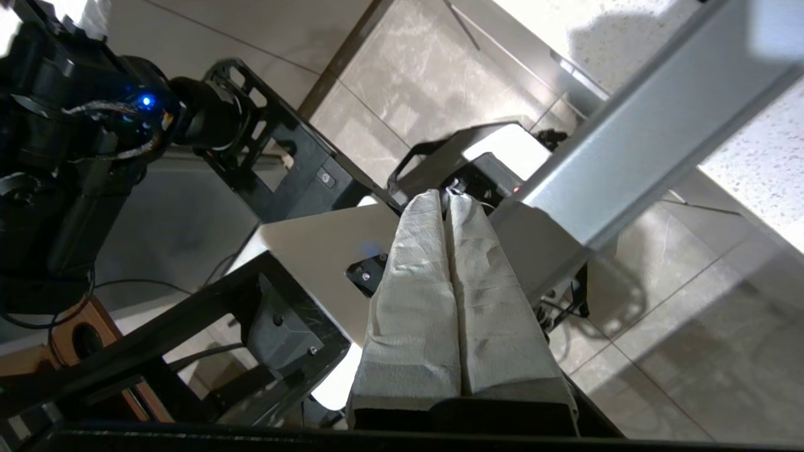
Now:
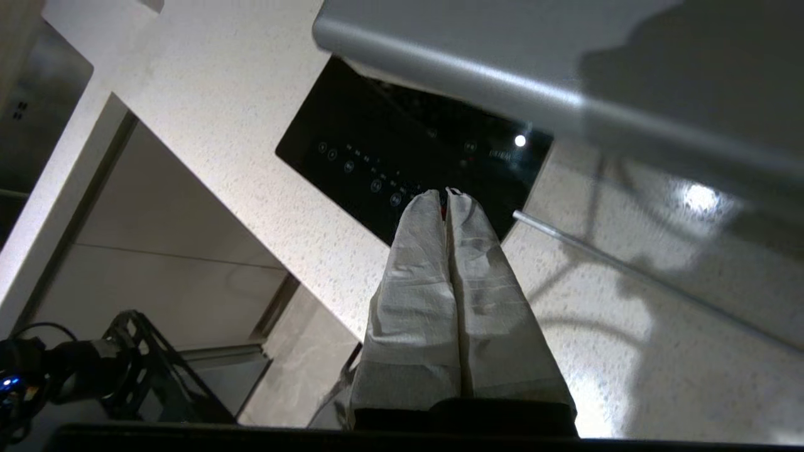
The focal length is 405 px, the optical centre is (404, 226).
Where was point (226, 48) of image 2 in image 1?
out of view
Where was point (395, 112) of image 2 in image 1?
out of view
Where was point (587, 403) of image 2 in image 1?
out of view
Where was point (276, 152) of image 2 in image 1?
out of view
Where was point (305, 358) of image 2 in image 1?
hidden
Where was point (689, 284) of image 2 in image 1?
out of view
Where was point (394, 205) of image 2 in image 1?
out of view
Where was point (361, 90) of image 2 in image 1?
out of view
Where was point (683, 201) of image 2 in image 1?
out of view
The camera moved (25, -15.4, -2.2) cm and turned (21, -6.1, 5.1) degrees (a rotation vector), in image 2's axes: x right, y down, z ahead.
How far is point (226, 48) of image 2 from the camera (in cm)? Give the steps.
Match in image 1: out of view, so can't triangulate
Estimated depth ≈ 59.9 cm
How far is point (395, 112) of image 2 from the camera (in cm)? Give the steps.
Match in image 1: out of view, so can't triangulate
Estimated depth ≈ 42.2 cm
